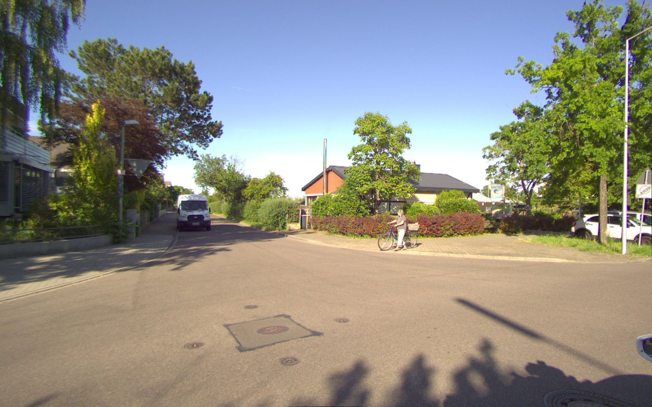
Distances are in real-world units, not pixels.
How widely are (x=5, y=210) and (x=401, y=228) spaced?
15923mm

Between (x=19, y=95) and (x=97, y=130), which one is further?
(x=97, y=130)

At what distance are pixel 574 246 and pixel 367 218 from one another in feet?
30.0

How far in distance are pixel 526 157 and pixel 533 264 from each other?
6992 millimetres

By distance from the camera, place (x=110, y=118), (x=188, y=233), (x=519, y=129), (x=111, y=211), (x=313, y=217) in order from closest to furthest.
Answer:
(x=111, y=211) < (x=110, y=118) < (x=519, y=129) < (x=188, y=233) < (x=313, y=217)

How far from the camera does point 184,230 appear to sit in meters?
21.0

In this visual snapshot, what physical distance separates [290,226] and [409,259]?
1532cm

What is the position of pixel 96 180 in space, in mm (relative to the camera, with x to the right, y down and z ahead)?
(-9780, -1042, 14098)

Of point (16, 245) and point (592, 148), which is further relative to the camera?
point (592, 148)

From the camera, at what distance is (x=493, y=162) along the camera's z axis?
32350mm

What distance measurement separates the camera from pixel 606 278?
803 cm

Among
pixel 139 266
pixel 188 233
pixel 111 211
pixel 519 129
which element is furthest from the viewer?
pixel 188 233

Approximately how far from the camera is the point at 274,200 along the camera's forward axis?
2455 cm

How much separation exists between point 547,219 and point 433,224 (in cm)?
1356

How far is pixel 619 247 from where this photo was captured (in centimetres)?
1343

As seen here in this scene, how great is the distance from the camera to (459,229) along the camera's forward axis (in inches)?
738

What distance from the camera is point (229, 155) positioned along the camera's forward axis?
181 feet

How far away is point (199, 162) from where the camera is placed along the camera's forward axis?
53.6 meters

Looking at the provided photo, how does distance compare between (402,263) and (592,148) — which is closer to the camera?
(402,263)

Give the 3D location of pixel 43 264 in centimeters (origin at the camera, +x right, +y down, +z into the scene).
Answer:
(-698, 137, 818)

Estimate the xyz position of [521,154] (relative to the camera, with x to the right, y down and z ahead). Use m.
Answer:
(8.85, -2.28, 15.35)

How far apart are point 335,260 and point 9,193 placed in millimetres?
13848

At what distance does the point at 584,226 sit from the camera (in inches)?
712
